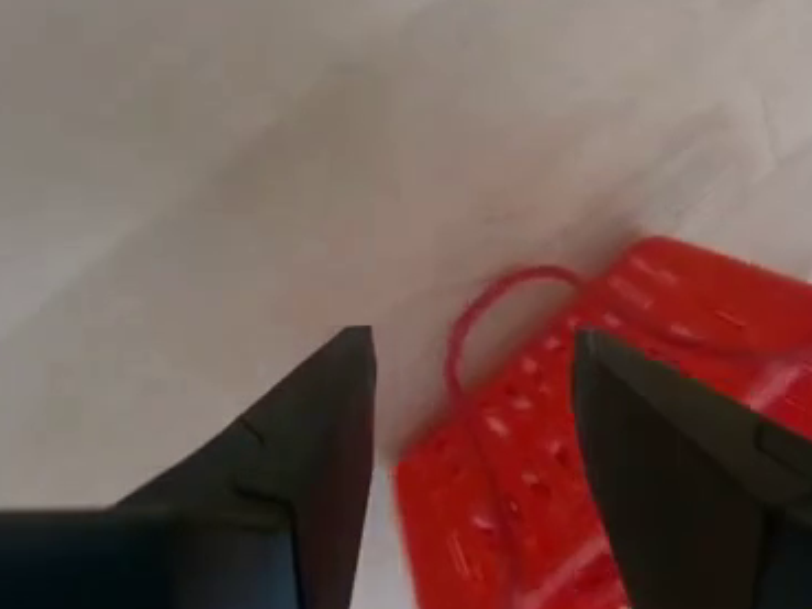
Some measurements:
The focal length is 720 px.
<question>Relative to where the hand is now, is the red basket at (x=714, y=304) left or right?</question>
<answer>Right.</answer>
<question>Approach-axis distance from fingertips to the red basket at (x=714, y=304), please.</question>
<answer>About 30 mm.</answer>
